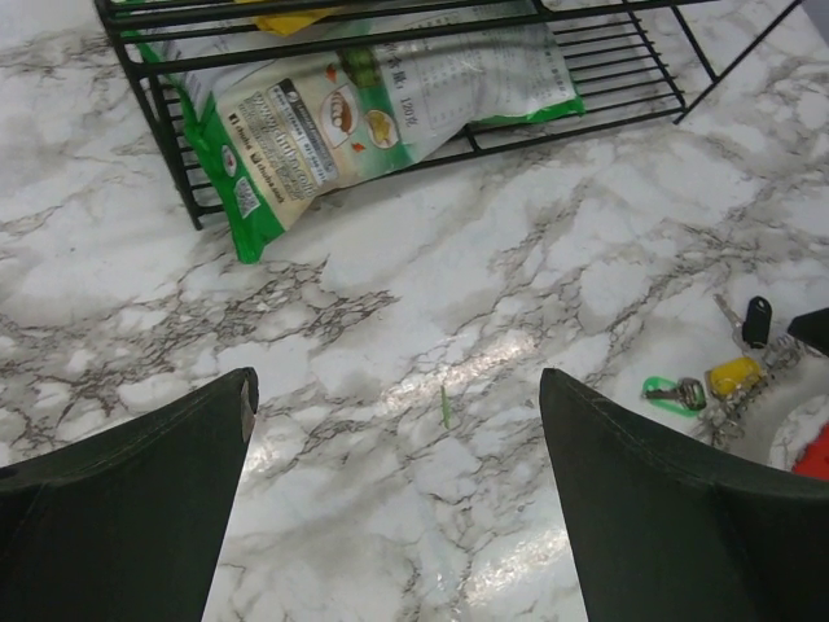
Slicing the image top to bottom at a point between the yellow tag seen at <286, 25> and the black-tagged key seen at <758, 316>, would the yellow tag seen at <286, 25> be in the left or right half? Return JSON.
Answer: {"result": "left"}
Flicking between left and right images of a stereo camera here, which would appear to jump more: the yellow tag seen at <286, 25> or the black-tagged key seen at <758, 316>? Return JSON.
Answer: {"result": "the yellow tag"}
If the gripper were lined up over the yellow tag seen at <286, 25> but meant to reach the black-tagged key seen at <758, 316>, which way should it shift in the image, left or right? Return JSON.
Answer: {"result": "right"}
